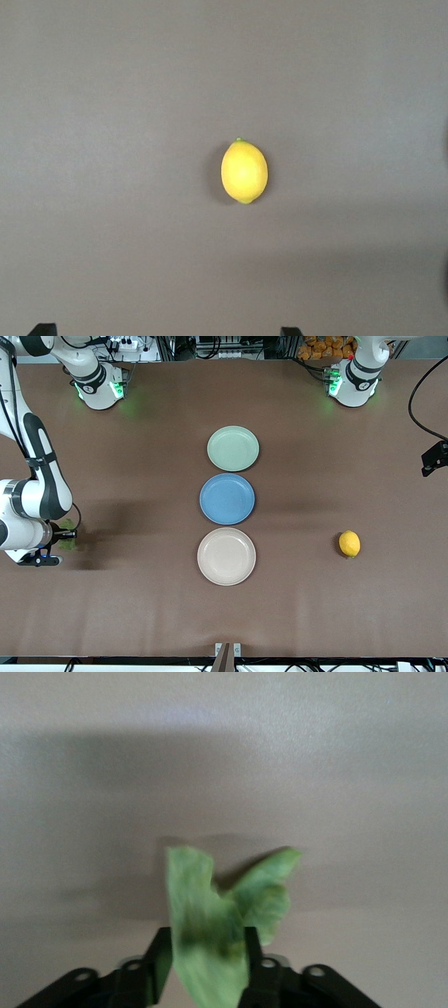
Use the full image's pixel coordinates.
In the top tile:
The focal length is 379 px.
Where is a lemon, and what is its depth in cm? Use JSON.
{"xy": [245, 170], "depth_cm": 52.1}
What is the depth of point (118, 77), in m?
0.557
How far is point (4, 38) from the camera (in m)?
0.558
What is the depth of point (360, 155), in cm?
55.6
